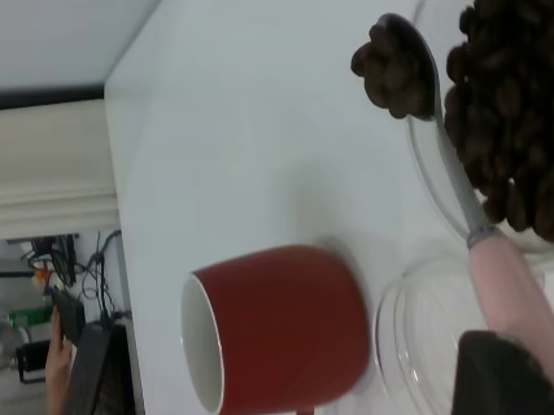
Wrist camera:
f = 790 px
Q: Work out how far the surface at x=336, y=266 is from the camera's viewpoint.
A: 443 mm
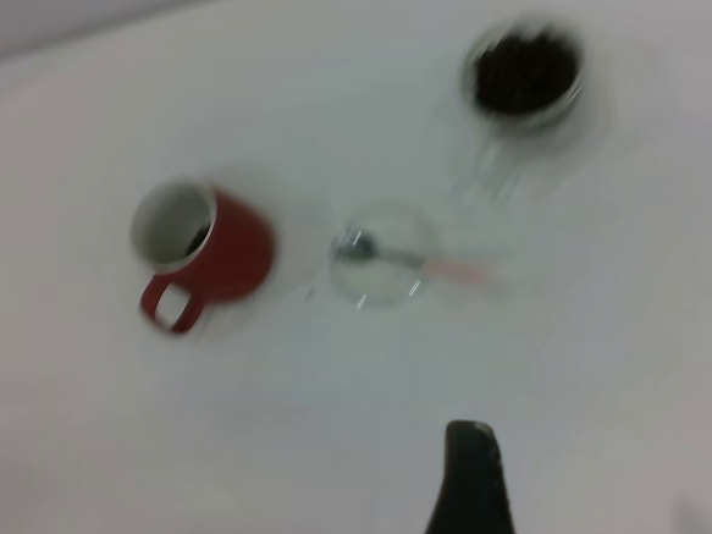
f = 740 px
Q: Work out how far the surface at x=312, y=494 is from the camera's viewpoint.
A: 530 mm
